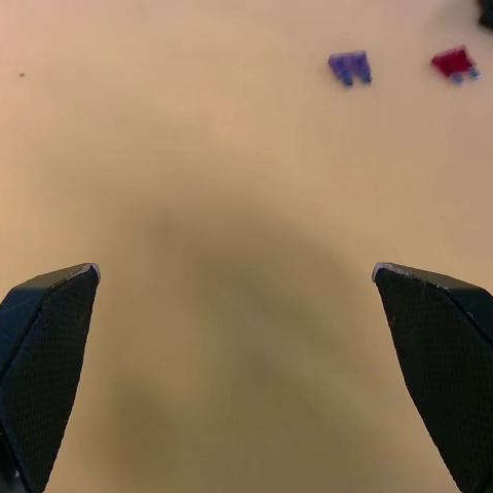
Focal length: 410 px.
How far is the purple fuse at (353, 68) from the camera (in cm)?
21.1
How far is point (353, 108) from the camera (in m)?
0.195
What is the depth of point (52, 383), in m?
0.072
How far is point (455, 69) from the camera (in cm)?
20.1
